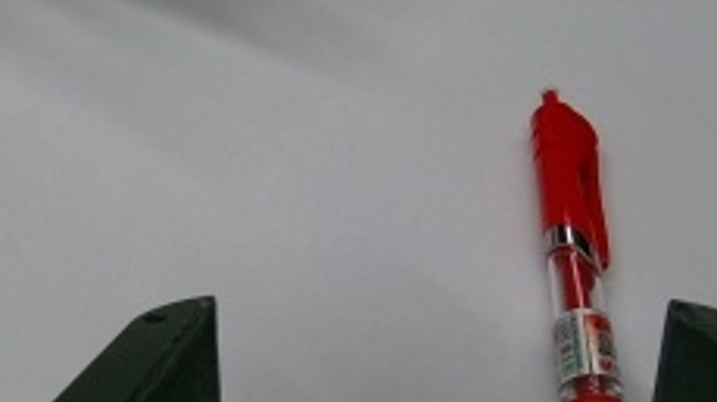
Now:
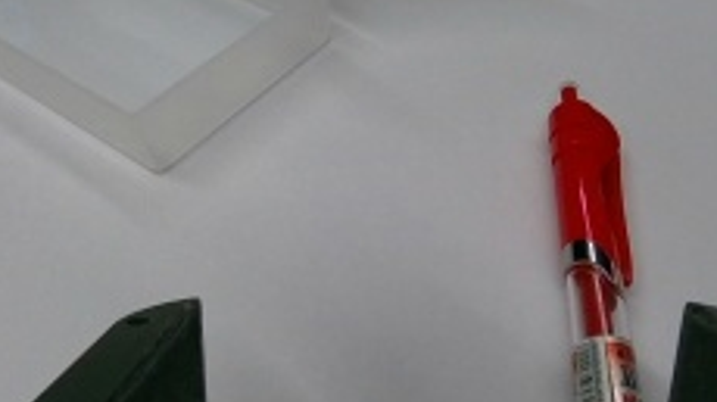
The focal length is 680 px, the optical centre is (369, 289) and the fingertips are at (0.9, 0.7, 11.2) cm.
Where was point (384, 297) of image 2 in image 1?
[377, 282]
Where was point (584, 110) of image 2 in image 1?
[564, 111]
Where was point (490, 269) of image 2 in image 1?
[477, 255]
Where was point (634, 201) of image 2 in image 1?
[612, 194]
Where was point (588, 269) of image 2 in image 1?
[566, 250]
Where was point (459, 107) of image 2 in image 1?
[447, 110]
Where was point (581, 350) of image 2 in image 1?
[561, 322]
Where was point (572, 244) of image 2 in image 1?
[552, 230]
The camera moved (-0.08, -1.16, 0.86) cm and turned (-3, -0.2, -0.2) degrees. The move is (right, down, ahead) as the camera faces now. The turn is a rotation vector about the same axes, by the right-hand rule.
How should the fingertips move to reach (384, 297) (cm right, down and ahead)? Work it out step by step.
Match in image 1: (377, 282)
Lens distortion: small
Without the rotation = (377, 282) rotated by (3, 0.2, 0.2) degrees = (379, 246)
Shift in y = 246 − 297 = -51 px
Pixels from centre = 246 − 289 = -43 px
Depth = (focal length × move down − pixels from centre × move ahead) ÷ shift = (680 × (-1.16) − (-43) × 0.86) ÷ (-51) = (-788.8 − (-36.98)) ÷ (-51) = -751.82 ÷ (-51) = 14.7 cm
Right of the camera = (x − centre x) × depth ÷ focal length = (384 − 369) × 14.7 ÷ 680 = 0.3 cm
Down from the camera = (y − centre y) × depth ÷ focal length = (297 − 289) × 14.7 ÷ 680 = 0.2 cm
From the fingertips = (right, down, depth) − fingertips = (0.3, 0.2, 14.7) − (0.9, 0.7, 11.2) = (-0.6, -0.5, 3.5) cm
Is that point where the fingertips would close? no
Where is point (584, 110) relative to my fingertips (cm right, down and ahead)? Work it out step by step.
Match in image 1: (564, 111)
Lens distortion: small
Without the rotation = (564, 111) rotated by (3, 0.2, 0.2) degrees = (570, 73)
Shift in y = 73 − 110 = -37 px
Pixels from centre = 73 − 289 = -216 px
Depth = (focal length × move down − pixels from centre × move ahead) ÷ shift = (680 × (-1.16) − (-216) × 0.86) ÷ (-37) = (-788.8 − (-185.76)) ÷ (-37) = -603.04 ÷ (-37) = 16.3 cm
Right of the camera = (x − centre x) × depth ÷ focal length = (584 − 369) × 16.3 ÷ 680 = 5.2 cm
Down from the camera = (y − centre y) × depth ÷ focal length = (110 − 289) × 16.3 ÷ 680 = -4.3 cm
From the fingertips = (right, down, depth) − fingertips = (5.2, -4.3, 16.3) − (0.9, 0.7, 11.2) = (4.3, -5.0, 5.1) cm
Is that point where the fingertips would close? no
